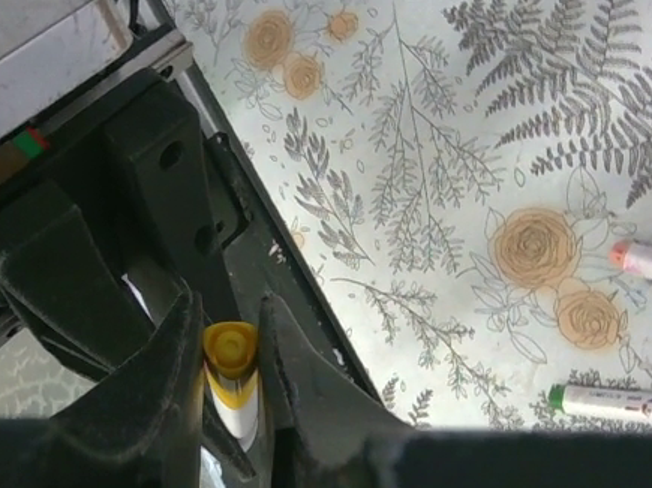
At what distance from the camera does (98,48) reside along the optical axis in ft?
0.307

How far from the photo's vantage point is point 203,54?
0.455m

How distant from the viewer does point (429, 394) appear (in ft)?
1.180

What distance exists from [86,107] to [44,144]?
1.4 cm

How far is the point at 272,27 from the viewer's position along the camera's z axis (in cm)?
42.6

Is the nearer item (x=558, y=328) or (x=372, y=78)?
(x=558, y=328)

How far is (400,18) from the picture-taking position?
379 mm

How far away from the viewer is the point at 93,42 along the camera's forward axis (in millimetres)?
93

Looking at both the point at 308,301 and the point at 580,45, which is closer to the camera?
the point at 580,45

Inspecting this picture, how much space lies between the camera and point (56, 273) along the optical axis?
135mm

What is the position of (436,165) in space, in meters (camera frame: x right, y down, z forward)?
(0.059, -0.043, 0.363)

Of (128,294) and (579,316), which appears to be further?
(579,316)

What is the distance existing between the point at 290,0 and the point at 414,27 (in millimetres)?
93

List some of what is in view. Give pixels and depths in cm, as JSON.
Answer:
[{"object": "yellow cap", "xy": [230, 343], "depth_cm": 13.0}]

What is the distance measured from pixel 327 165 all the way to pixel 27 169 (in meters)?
0.278

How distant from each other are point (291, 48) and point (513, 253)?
190mm

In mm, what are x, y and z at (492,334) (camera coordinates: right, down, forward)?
(82, 46, 345)

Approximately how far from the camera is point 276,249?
1.362 ft
